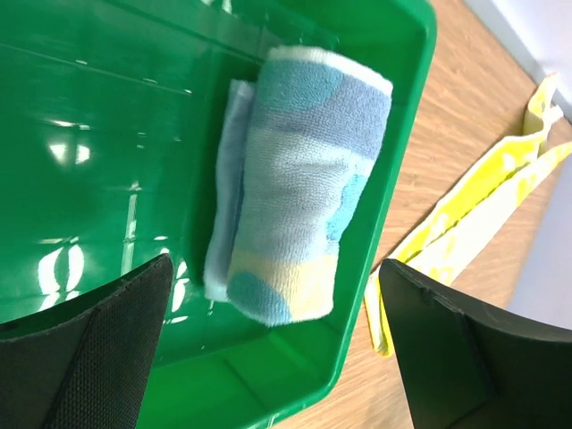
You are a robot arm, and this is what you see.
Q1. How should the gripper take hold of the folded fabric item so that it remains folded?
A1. It should close gently across both sides of the bundle so that all the layers are held together.

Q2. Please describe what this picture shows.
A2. The picture shows a folded fabric item in blue, white and pale yellow inside a glossy green container, with a yellow and white strip of material on a wooden surface beside it and two dark gripper fingers in the foreground.

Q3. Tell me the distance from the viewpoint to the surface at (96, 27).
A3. 5.6 inches.

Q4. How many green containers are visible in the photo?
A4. There is one green container visible.

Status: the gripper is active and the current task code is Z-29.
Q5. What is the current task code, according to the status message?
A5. The task code is Z-29.

